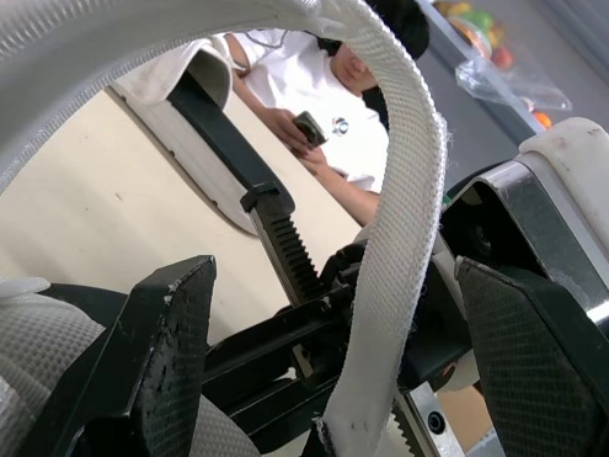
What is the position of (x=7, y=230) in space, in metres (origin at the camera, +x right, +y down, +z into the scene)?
(-0.108, 0.001, 0.172)

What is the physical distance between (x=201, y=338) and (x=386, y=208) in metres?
0.045

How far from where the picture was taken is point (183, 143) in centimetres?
32.2

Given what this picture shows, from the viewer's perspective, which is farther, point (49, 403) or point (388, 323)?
point (388, 323)

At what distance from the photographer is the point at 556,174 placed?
4.07 inches

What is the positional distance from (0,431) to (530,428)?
7.3 centimetres

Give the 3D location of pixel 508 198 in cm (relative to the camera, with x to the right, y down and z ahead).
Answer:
(4.3, -0.6, 10.3)

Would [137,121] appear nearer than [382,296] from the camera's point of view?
No

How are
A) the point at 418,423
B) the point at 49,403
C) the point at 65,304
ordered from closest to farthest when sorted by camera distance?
the point at 49,403, the point at 65,304, the point at 418,423

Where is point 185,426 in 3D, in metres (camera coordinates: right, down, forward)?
(-0.020, 0.033, 0.078)

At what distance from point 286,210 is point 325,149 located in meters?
0.982

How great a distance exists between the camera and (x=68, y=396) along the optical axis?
0.200 feet

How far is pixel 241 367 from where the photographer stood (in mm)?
118

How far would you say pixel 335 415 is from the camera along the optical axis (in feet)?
0.323

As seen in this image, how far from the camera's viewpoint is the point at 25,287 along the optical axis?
90mm

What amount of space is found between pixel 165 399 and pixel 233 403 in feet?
0.188

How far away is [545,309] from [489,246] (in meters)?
0.043

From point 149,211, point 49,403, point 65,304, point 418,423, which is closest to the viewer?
point 49,403

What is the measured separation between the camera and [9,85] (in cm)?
6.6

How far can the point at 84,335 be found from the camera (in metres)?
0.082

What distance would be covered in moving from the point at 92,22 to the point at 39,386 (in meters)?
0.053

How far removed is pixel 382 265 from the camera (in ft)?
0.314

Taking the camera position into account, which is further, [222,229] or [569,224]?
[222,229]
